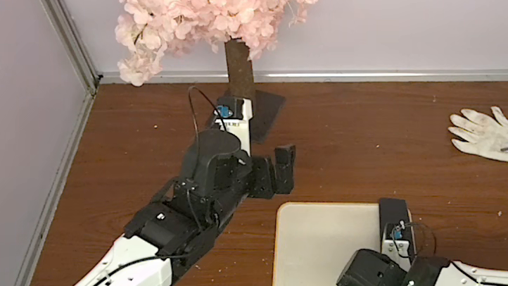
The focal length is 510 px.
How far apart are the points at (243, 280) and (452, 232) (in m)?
0.41
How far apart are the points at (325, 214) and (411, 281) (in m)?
0.37
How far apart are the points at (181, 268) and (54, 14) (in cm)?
77.3
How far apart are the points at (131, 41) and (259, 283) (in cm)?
47.1
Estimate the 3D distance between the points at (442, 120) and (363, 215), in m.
0.32
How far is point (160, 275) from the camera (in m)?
0.53
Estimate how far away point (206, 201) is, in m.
0.58
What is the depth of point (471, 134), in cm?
112.0
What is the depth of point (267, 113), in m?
1.17
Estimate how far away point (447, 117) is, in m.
1.15
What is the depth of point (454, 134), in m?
1.12
